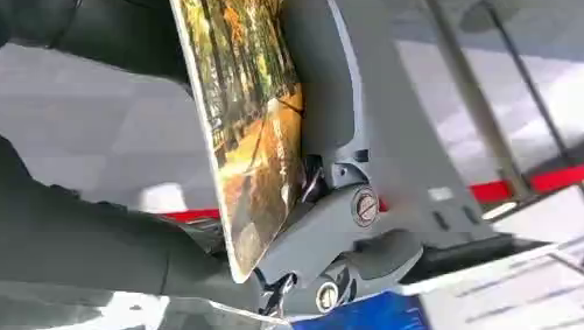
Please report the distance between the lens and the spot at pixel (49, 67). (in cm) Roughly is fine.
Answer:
165cm
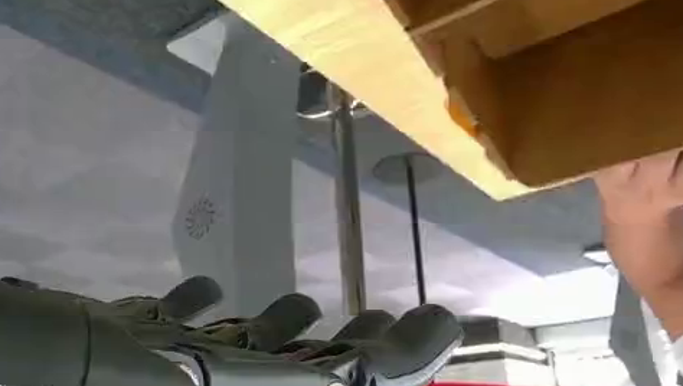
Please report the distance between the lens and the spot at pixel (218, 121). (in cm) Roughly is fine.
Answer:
141cm
